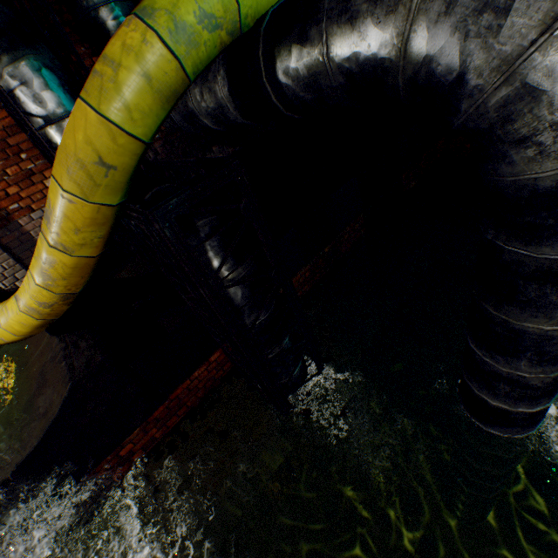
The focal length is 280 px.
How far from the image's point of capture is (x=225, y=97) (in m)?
2.12

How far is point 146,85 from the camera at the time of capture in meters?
1.53

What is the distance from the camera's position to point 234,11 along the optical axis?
5.26 feet

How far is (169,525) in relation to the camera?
405 centimetres

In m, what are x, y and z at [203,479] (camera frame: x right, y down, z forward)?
(-1.15, 3.07, 4.27)

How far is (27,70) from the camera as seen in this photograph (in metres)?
2.60

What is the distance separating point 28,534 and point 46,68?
15.6ft

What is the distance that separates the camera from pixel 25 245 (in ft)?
12.6

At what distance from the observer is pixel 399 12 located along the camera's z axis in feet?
3.70

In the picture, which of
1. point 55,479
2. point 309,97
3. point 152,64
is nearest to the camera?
point 152,64

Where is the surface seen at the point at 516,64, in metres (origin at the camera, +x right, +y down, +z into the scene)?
(0.84, -0.76, 0.99)

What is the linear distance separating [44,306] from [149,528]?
3.50 m

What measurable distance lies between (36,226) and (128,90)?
3488 mm

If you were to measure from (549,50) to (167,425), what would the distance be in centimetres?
437

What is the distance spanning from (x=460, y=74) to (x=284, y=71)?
0.95 metres

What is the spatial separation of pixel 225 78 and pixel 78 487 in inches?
165

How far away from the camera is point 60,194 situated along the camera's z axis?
173 cm

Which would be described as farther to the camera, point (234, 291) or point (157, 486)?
point (157, 486)

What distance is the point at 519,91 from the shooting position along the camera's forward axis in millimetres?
1028

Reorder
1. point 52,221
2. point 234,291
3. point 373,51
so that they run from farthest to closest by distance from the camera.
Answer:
point 234,291
point 52,221
point 373,51

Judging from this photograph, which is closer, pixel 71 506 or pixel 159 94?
pixel 159 94

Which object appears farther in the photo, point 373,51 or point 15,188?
point 15,188

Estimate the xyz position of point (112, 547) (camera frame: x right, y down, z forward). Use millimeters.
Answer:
(-2224, 3572, 3717)
